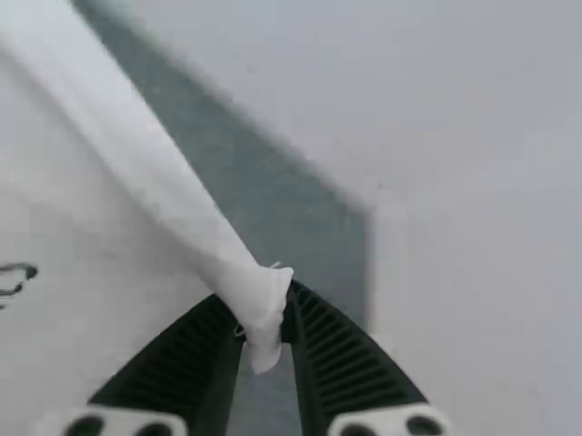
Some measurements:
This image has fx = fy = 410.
The spot at column 430, row 259 sits sixty-nine centimetres from the camera.
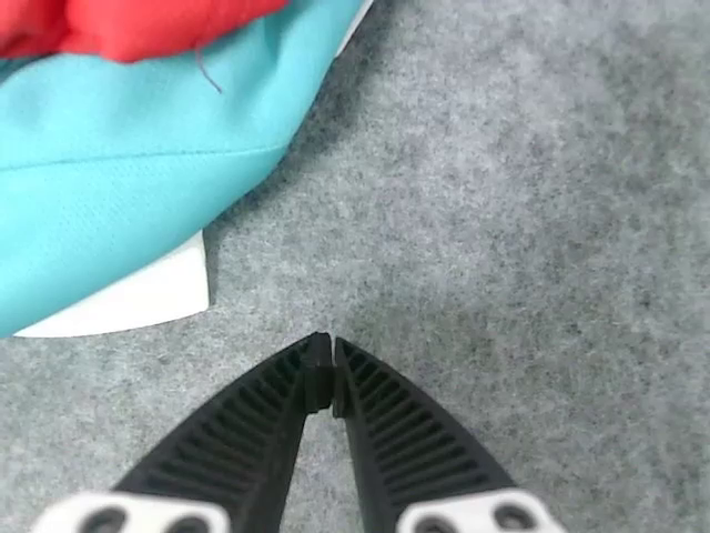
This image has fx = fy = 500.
The spot at column 29, row 38 sits ten centimetres from the camera.
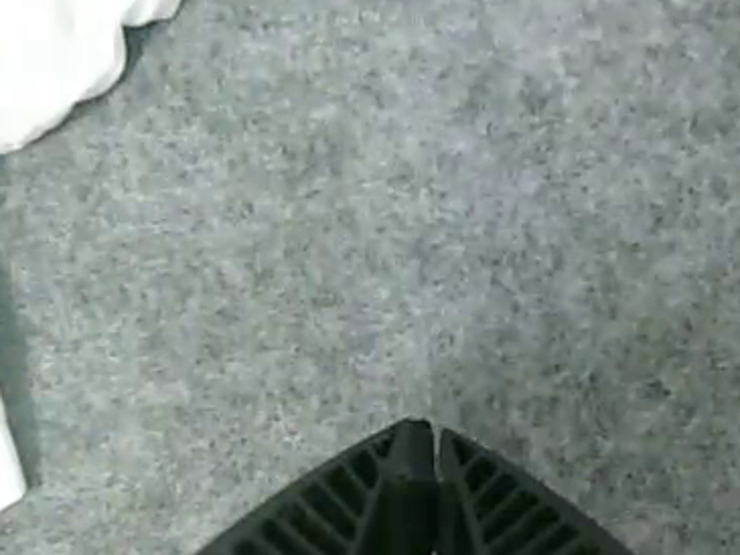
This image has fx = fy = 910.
The spot at column 365, row 541 sits ten centimetres from the camera.
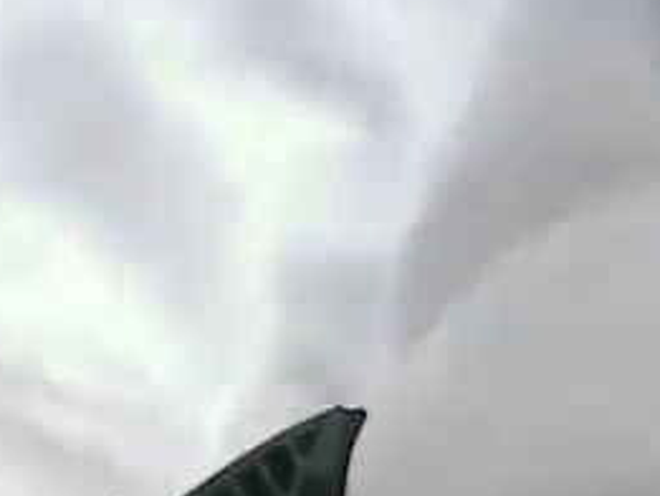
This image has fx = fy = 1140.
The spot at column 375, row 82 sits fourteen centimetres from the camera.
